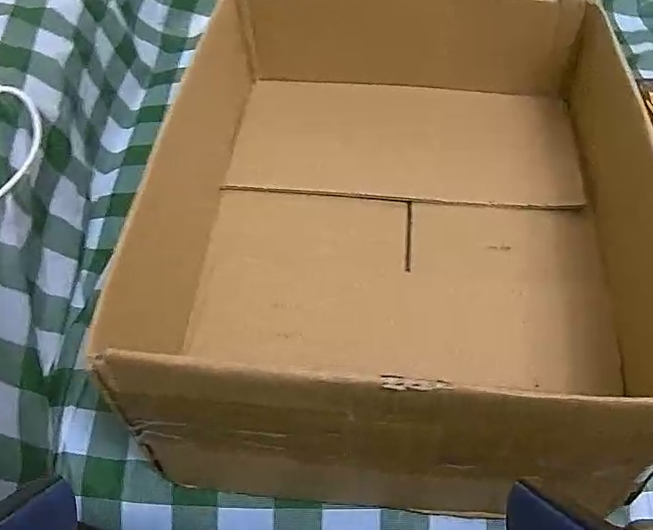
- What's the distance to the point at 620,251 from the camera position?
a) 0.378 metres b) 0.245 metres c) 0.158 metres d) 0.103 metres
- a
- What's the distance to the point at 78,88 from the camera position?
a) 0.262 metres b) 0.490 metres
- b
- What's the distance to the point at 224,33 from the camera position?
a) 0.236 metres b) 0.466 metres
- b
